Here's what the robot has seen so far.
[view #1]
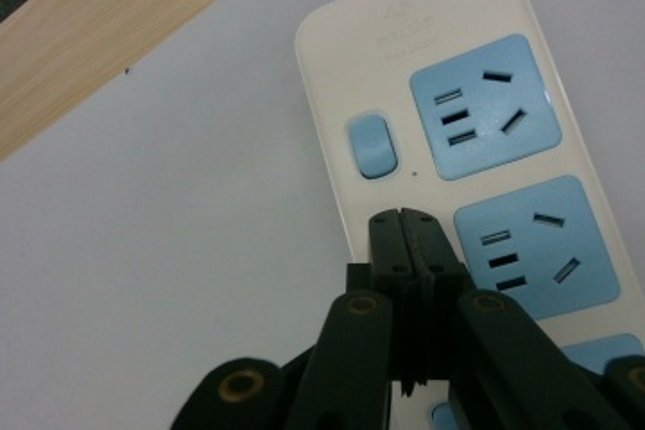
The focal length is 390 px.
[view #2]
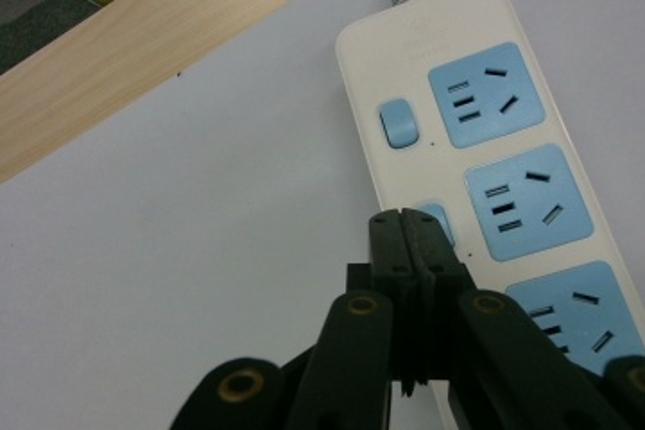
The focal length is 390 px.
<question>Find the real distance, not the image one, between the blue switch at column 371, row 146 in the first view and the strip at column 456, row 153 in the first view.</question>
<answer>2.4 centimeters.</answer>
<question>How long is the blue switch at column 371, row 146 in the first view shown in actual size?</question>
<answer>1.9 centimeters.</answer>
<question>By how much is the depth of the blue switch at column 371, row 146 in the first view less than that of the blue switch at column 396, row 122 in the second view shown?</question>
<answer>3.1 centimeters.</answer>
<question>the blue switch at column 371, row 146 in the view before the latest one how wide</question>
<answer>1.2 centimeters.</answer>
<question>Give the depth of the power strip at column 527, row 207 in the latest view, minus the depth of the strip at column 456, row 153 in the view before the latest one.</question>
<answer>2.2 centimeters.</answer>
